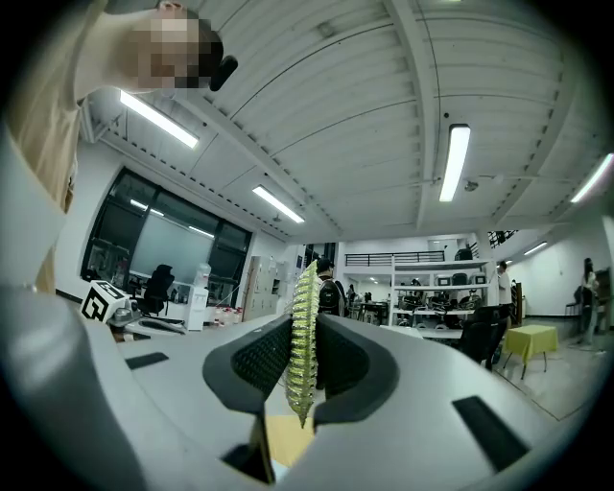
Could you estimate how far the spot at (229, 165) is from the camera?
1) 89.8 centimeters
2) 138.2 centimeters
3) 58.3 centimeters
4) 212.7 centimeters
4)
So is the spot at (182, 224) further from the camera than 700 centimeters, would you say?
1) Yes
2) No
2)
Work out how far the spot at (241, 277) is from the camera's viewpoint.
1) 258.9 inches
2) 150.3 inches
2)
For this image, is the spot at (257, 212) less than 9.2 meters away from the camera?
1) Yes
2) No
1)
